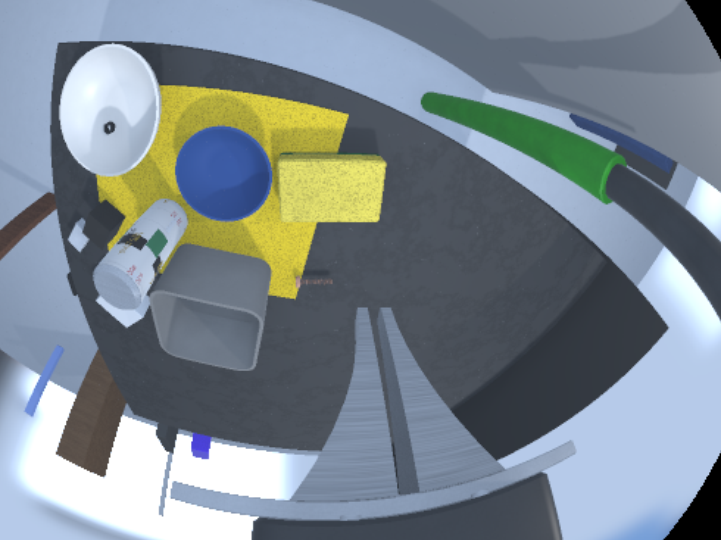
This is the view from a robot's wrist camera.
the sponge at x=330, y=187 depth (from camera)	26 centimetres
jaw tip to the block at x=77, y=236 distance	41 centimetres
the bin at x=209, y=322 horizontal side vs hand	Left
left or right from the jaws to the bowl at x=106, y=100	Left
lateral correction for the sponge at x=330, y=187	Left
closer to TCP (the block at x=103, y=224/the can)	The can
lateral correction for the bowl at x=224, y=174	Left
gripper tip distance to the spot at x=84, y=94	35 centimetres
